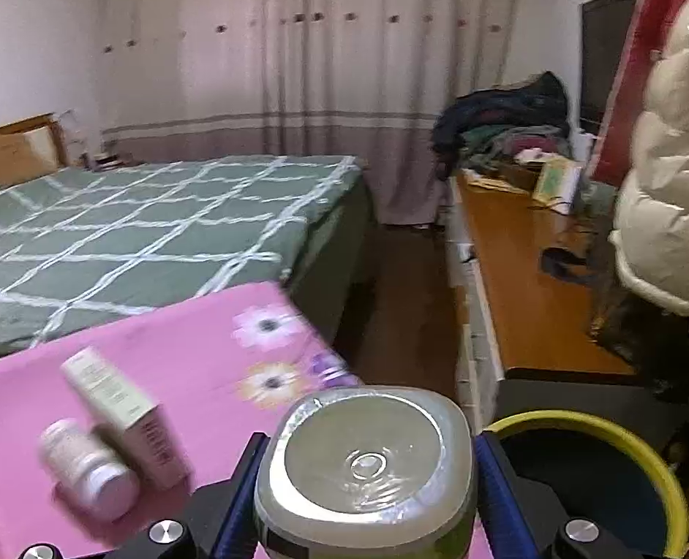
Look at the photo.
Prompt: Give the pixel coordinates of the yellow-rimmed trash bin.
Response: [626, 446]

Prompt: Give a pixel on the wooden desk, and its distance along the optical axis in inches.
Response: [525, 307], 35.2 inches

Prompt: Find any box. Give the pixel, then the depth in inches.
Response: [125, 408], 10.6 inches

Prompt: Where in the image can you see a small white bottle?
Response: [85, 476]

